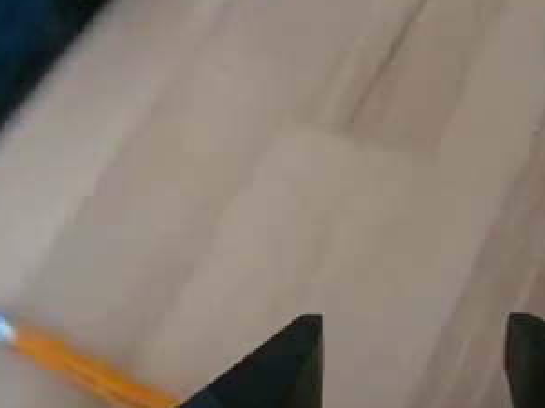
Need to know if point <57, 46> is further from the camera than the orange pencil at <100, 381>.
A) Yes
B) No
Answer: A)
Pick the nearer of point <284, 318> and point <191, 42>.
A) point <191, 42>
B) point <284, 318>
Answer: B)
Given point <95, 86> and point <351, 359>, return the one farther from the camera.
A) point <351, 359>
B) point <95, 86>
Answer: B)
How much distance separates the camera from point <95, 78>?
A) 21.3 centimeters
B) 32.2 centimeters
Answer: A)
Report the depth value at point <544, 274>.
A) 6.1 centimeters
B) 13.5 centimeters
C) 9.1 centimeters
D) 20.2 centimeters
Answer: B)
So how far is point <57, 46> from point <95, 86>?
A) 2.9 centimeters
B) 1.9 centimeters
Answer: A)
